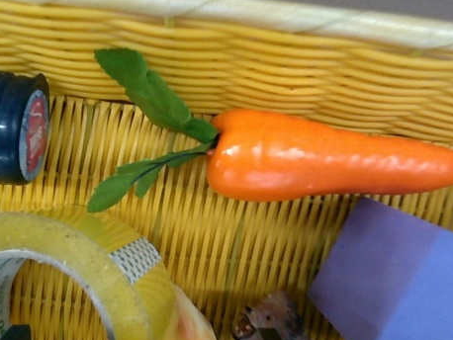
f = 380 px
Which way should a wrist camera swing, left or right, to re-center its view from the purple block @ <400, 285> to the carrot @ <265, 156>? Left
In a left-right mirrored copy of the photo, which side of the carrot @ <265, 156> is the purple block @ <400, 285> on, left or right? Left
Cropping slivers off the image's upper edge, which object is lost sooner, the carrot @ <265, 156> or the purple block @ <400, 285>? The carrot
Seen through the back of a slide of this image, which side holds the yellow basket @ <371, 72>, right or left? Left
